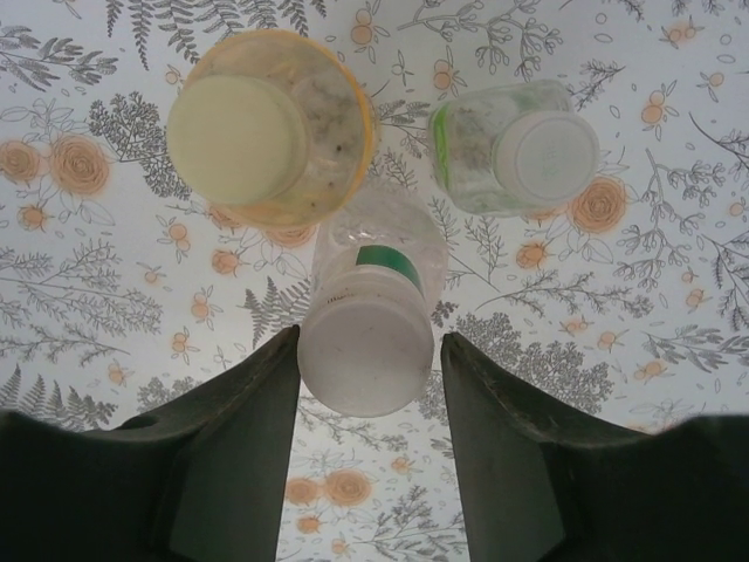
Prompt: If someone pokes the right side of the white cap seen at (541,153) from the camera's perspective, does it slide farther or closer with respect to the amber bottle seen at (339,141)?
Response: closer

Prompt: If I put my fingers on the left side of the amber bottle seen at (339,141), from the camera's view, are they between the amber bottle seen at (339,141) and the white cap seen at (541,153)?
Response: no

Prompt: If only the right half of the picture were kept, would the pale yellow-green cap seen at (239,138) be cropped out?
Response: yes

